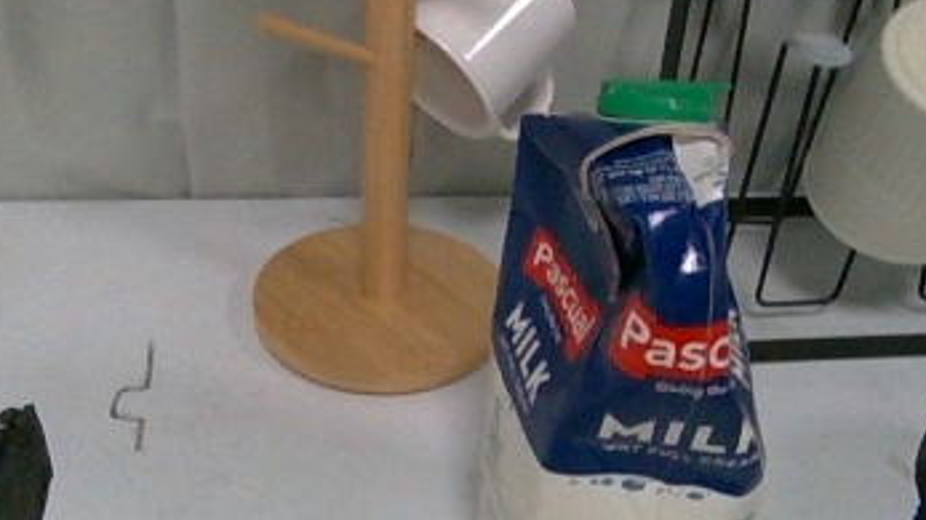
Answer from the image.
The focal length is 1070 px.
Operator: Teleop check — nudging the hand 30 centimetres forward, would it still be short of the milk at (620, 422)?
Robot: no
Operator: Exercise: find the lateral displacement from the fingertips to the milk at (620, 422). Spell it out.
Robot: right: six centimetres
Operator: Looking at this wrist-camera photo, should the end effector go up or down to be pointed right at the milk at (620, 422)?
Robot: down
